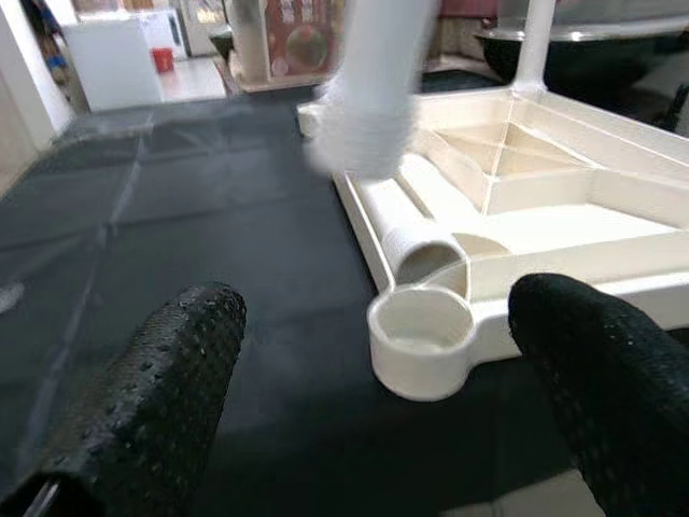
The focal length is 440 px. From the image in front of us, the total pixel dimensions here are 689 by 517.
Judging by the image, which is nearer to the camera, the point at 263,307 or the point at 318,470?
the point at 318,470

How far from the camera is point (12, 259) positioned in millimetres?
343

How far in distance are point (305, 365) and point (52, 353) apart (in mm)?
149

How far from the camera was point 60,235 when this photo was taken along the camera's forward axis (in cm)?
37.4

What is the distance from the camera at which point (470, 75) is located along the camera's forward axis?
81.8cm

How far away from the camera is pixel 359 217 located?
328 mm

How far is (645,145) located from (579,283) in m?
0.36

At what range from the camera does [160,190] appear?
1.470 feet

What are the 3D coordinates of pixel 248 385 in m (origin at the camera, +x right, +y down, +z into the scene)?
(-0.054, 0.067, 0.231)

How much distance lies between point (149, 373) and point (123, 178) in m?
0.48

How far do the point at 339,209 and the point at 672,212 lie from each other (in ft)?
0.83

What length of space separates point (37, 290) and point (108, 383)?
0.31m

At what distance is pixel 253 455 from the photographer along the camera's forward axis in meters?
0.20

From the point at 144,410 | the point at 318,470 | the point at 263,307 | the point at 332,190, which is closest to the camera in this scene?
the point at 144,410

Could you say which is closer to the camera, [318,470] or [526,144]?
[318,470]

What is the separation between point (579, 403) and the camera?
74 mm

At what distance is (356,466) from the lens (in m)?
0.21

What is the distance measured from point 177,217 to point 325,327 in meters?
0.21

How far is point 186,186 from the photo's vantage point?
45.1 cm

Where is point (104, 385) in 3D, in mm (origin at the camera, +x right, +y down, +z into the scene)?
(-35, 18, 62)

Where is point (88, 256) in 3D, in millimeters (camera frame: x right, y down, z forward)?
(-205, -1, 343)

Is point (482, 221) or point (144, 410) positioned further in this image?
point (482, 221)

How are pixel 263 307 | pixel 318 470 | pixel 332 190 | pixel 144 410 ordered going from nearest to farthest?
1. pixel 144 410
2. pixel 318 470
3. pixel 263 307
4. pixel 332 190
